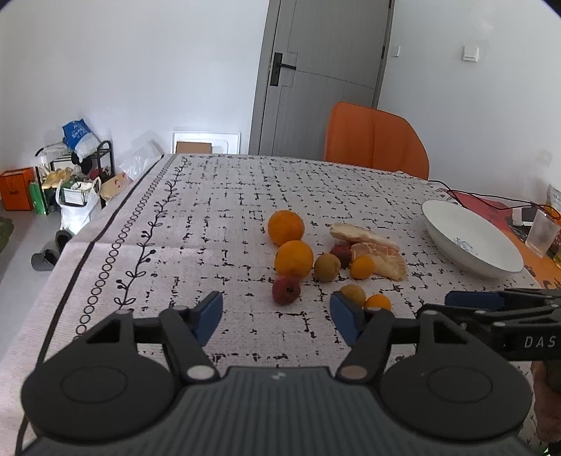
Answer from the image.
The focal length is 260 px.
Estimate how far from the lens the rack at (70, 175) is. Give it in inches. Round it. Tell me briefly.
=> Depth: 51 inches.
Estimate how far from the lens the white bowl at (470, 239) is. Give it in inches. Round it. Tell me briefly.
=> Depth: 15 inches.
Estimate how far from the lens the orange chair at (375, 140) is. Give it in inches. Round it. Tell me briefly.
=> Depth: 35 inches.
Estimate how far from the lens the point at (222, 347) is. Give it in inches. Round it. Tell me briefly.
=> Depth: 7 inches.
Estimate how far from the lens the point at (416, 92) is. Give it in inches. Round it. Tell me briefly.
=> Depth: 49 inches.
